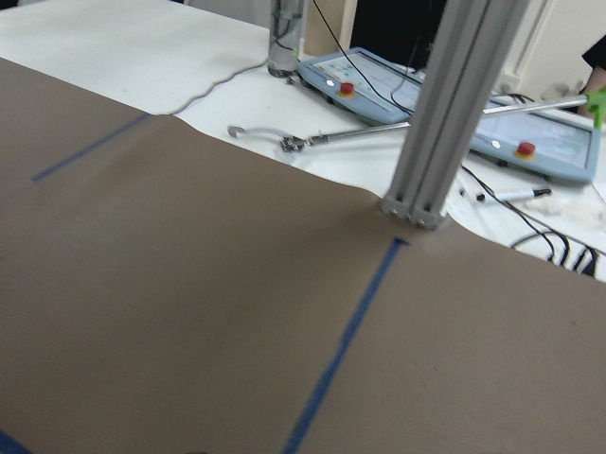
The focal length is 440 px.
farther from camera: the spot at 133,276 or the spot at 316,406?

the spot at 133,276

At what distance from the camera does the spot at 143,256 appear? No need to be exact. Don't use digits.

forty-three centimetres

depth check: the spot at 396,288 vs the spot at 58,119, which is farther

the spot at 58,119

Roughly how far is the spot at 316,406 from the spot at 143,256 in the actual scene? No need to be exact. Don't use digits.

twenty-two centimetres

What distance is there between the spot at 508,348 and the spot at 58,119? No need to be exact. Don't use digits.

sixty-two centimetres

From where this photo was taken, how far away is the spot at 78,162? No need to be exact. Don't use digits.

fifty-three centimetres

